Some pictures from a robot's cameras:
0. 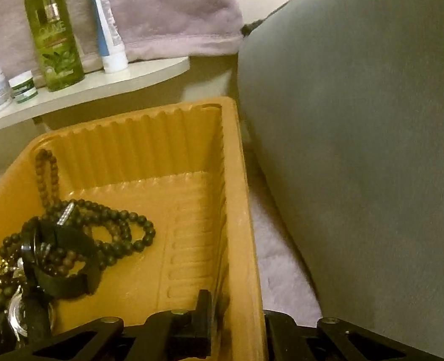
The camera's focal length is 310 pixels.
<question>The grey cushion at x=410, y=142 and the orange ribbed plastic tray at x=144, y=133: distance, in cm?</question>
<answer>about 22.7 cm</answer>
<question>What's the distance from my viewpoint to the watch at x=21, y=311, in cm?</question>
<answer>about 15.8 cm</answer>
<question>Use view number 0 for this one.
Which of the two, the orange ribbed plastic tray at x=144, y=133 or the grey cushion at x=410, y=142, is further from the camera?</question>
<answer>the orange ribbed plastic tray</answer>
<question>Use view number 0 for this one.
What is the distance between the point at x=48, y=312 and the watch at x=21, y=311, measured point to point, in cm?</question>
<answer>about 1.8 cm</answer>
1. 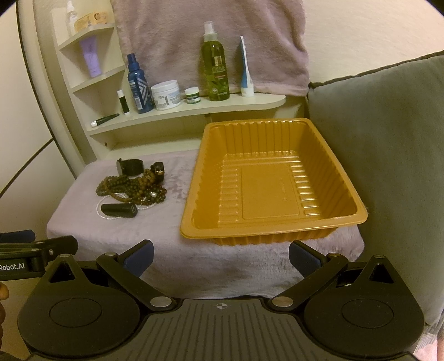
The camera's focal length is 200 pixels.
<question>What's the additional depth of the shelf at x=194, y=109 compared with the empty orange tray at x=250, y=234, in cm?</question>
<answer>about 19.3 cm</answer>
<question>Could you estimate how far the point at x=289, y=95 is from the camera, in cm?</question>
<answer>about 41.7 cm</answer>
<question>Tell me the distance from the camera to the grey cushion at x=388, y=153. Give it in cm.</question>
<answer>about 20.2 cm</answer>
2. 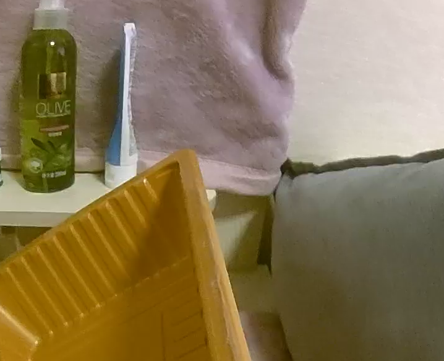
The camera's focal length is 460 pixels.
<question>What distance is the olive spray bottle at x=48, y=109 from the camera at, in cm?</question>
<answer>about 34.5 cm</answer>
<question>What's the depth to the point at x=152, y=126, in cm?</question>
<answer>about 40.3 cm</answer>
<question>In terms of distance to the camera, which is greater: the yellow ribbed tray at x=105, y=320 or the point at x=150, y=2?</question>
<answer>the point at x=150, y=2</answer>
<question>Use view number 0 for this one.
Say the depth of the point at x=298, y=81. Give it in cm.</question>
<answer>about 17.7 cm</answer>
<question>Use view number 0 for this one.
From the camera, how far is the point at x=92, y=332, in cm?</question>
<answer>about 7.4 cm</answer>
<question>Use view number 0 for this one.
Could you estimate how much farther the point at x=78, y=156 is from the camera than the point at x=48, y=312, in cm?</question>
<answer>about 12.4 cm</answer>
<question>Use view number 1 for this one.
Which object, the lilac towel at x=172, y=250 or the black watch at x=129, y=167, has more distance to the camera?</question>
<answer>the black watch</answer>
